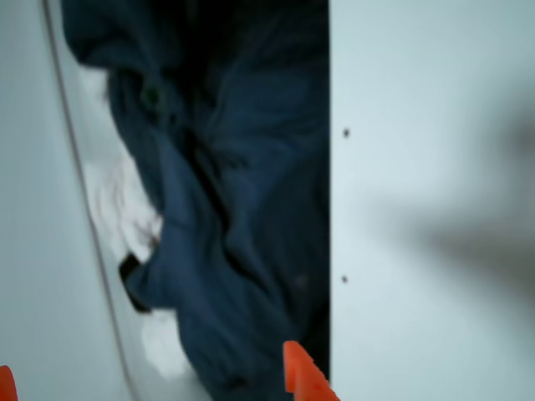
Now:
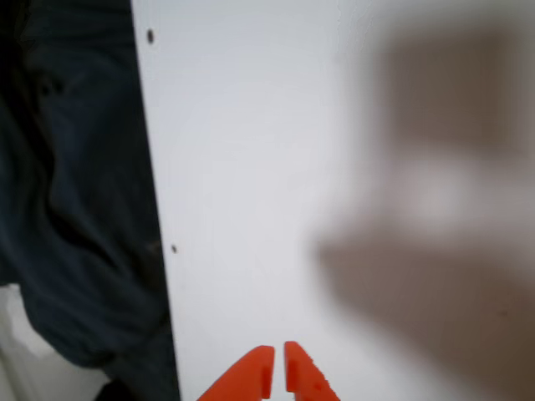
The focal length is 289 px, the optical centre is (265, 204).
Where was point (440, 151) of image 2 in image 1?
out of view
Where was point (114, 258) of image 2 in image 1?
[269, 288]
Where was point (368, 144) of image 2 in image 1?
out of view
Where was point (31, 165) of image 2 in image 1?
[211, 214]
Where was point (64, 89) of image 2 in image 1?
[258, 163]
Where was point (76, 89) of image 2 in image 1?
[268, 163]
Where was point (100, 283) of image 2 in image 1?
[253, 309]
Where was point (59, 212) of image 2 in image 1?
[231, 249]
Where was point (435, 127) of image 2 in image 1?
out of view
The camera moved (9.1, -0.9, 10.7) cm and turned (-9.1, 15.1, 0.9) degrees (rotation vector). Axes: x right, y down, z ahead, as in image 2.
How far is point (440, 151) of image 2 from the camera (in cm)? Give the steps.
Same point in image 1: out of view, so can't triangulate
Estimated depth ≈ 10.0 cm
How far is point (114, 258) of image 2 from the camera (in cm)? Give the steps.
Same point in image 1: (269, 288)
Lens distortion: small
With the camera's turn undone = (269, 288) rotated by (9.1, -15.1, -0.9) degrees = (193, 242)
Disparity in x = 193 - 114 = 79 px
Pixels from centre = 193 - 265 = -72 px
Depth = (focal length · move right - pixels from centre · move ahead) / disparity = (289 · 9.1 - (-72) · 10.7) / 79 = (2629.9 - (-770.4)) / 79 = 3400.3 / 79 = 43.0 cm
